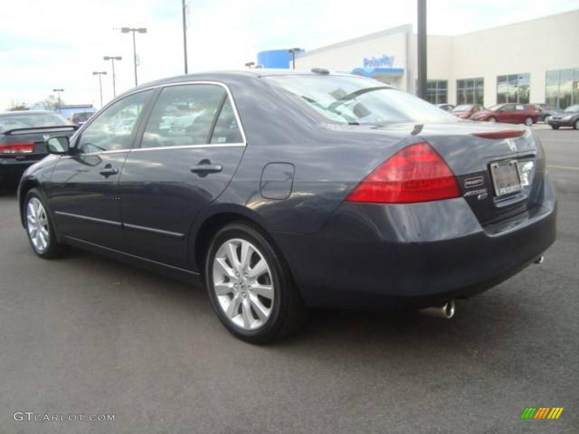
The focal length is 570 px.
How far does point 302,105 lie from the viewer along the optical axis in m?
3.32

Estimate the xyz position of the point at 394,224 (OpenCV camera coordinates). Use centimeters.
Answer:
(49, 4, 267)

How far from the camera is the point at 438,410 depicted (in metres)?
2.63

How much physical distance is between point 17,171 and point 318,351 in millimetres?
8414

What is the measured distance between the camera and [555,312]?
3.70 m

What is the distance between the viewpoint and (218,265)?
3518mm

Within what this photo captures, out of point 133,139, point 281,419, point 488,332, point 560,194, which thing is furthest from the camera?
point 560,194

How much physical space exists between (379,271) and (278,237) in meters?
0.60

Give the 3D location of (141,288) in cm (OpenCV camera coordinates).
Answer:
(-121, 58, 466)

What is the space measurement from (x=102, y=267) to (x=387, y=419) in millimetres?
3563

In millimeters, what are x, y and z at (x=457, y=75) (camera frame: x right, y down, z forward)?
(15648, -13176, 53125)

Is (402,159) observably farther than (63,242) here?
No

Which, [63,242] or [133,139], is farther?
[63,242]

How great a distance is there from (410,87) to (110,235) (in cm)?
3286

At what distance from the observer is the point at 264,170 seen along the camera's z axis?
3176 mm

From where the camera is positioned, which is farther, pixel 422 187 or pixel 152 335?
pixel 152 335

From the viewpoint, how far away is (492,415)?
2582 mm

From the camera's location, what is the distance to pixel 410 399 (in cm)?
274

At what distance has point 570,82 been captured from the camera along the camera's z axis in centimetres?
4328

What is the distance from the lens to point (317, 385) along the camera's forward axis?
2924 millimetres

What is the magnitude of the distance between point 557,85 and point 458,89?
1059 cm

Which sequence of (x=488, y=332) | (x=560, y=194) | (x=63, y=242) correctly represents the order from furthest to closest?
1. (x=560, y=194)
2. (x=63, y=242)
3. (x=488, y=332)

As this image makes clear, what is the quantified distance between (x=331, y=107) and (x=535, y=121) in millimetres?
37155
